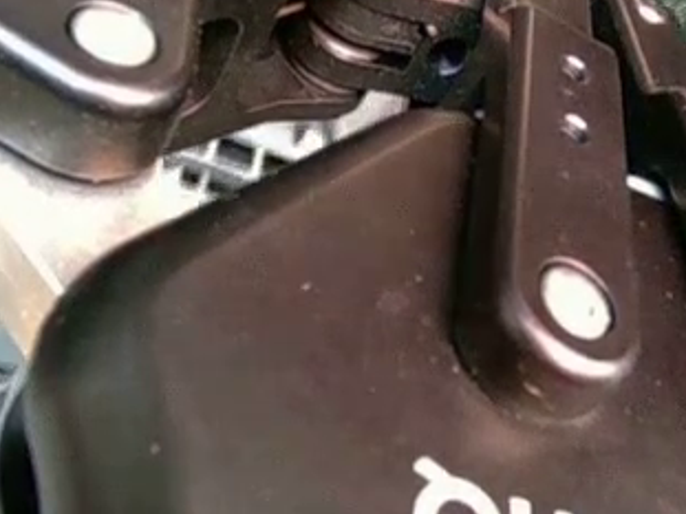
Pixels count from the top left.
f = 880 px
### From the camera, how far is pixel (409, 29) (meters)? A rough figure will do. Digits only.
0.12

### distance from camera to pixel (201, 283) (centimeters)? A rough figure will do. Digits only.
7

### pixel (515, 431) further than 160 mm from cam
No

